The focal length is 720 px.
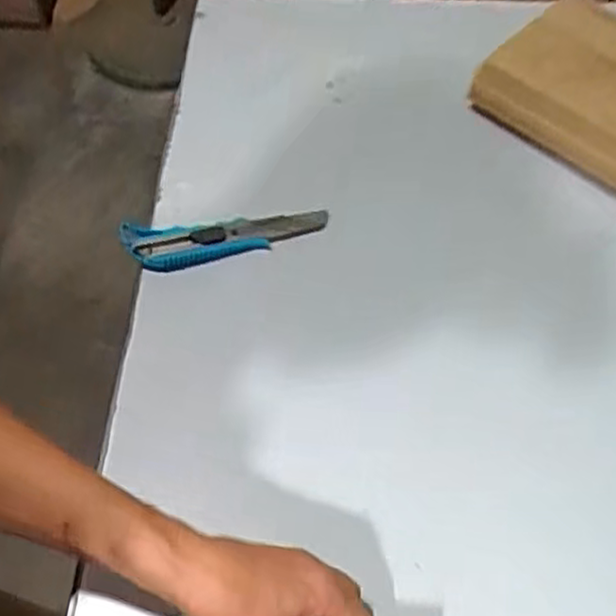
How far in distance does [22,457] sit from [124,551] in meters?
0.081

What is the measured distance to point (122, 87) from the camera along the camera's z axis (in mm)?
2060

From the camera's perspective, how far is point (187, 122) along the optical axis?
1.097 meters

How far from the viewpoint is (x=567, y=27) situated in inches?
30.16

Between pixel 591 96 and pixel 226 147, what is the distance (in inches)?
21.54

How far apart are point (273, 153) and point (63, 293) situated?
3.056ft

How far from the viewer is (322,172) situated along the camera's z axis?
42.96 inches

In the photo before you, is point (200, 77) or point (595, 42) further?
point (200, 77)

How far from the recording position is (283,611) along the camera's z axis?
15.07 inches

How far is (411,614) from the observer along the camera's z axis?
1.649 ft

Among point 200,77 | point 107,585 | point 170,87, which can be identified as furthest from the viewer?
point 170,87

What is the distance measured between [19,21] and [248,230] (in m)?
1.818

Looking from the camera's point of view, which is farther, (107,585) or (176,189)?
(176,189)

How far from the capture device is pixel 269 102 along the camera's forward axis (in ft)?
3.268

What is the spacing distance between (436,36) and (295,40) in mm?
153

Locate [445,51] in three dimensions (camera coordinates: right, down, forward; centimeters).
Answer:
(14.0, -26.5, 85.4)

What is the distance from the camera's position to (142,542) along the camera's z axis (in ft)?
1.236

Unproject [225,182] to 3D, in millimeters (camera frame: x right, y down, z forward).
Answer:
(-135, -191, 1178)

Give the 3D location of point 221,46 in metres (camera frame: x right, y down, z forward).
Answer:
(-0.109, -0.306, 0.927)

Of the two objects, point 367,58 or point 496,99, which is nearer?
point 496,99

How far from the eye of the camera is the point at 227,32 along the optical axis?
89.4cm

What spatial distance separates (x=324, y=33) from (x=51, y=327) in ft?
4.025

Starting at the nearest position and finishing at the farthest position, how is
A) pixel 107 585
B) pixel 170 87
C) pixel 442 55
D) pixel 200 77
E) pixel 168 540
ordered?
pixel 168 540, pixel 107 585, pixel 442 55, pixel 200 77, pixel 170 87
